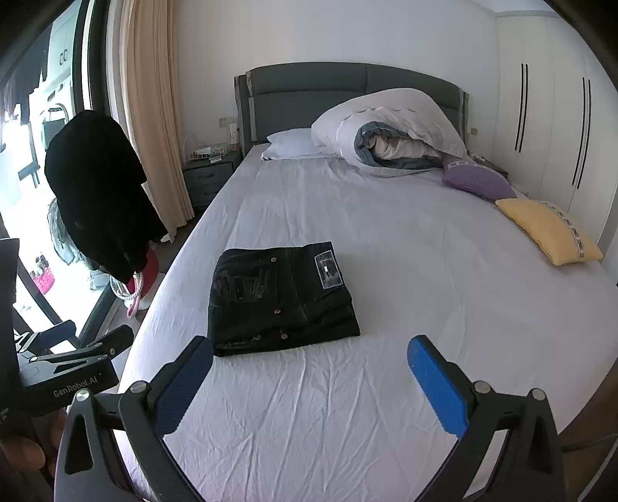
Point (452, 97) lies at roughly 1553mm from the camera.
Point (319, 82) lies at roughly 1528mm from the camera.
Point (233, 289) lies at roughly 477mm from the camera.
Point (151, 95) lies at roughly 1092mm from the camera.
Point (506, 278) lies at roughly 480mm from the camera.
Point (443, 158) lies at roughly 1161mm from the camera.
